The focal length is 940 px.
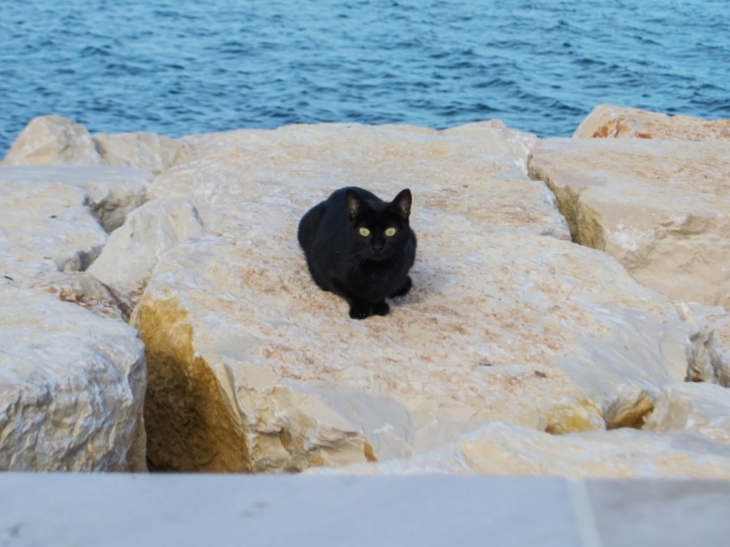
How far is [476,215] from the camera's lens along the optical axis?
18.2 ft

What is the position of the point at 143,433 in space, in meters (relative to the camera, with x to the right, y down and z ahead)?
(-0.86, 0.63, 3.72)

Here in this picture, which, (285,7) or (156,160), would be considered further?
(285,7)

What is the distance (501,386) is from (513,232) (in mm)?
1741

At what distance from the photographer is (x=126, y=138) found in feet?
27.3

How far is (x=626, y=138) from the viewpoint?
283 inches

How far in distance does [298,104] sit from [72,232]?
27.2 ft

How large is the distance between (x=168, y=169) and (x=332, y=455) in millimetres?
3543

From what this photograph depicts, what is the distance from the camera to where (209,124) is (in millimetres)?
12442

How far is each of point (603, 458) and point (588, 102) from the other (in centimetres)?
1115

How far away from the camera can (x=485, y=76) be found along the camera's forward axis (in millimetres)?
14065

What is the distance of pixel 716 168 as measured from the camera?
6.24 m

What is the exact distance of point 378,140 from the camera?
22.7 ft

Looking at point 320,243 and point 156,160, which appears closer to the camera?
point 320,243

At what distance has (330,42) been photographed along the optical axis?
16161 millimetres

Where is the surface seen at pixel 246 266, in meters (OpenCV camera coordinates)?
(-0.55, -0.03, 4.44)

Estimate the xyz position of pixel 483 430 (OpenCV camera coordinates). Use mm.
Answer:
(295, 393, 2348)

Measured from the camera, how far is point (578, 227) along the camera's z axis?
580 centimetres

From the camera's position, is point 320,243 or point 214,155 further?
point 214,155

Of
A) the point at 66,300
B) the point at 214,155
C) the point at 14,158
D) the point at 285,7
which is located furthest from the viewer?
the point at 285,7

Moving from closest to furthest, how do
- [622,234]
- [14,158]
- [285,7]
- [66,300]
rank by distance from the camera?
[66,300] < [622,234] < [14,158] < [285,7]

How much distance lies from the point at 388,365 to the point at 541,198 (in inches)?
94.6

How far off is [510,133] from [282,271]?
13.8 feet
